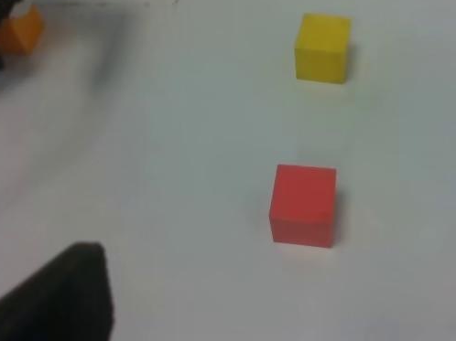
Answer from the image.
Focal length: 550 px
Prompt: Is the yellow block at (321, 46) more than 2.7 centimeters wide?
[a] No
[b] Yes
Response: [b]

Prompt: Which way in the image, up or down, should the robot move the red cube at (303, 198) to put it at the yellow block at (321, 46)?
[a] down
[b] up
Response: [b]

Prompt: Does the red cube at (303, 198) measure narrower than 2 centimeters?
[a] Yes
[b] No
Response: [b]

